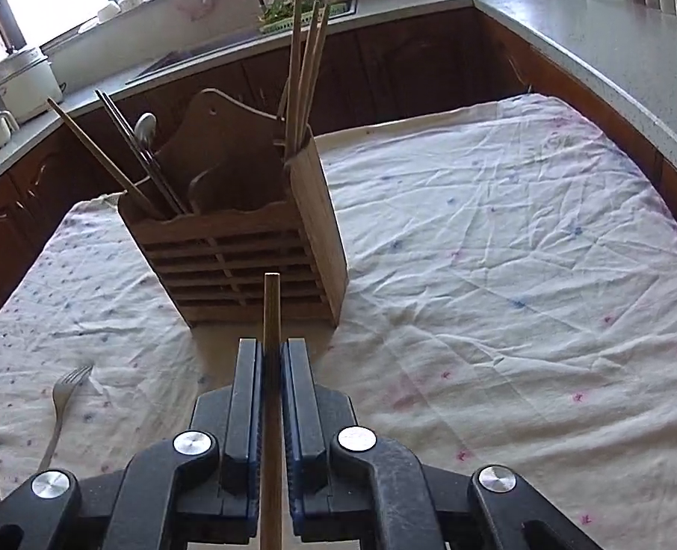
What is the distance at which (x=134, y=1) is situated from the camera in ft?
5.312

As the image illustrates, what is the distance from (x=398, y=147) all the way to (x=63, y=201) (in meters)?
1.285

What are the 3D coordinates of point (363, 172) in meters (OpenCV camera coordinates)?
(0.031, -0.120, 0.534)

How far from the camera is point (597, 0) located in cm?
78.5

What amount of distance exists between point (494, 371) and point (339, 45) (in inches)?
44.97

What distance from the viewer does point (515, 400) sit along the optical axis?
0.883 ft

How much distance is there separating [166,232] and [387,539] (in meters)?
0.305

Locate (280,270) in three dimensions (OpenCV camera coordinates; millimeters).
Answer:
(-42, -3, 332)

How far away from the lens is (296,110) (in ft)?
0.960

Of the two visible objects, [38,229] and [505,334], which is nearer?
[505,334]

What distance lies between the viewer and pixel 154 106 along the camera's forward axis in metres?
1.326

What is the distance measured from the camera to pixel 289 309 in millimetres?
359

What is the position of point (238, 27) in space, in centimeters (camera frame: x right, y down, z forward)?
(-37.4, -98.7, 161.8)

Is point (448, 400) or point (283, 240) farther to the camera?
point (283, 240)

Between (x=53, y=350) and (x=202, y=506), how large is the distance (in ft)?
1.431

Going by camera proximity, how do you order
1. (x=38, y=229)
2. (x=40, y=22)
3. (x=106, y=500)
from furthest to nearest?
(x=40, y=22) > (x=38, y=229) > (x=106, y=500)

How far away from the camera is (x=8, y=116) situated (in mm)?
1291

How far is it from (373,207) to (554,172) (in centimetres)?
19.8

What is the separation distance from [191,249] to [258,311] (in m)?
0.075

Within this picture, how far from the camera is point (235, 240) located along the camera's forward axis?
320 millimetres

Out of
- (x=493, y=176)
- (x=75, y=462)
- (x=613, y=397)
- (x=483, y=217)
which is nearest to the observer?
(x=613, y=397)

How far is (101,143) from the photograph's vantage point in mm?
1420
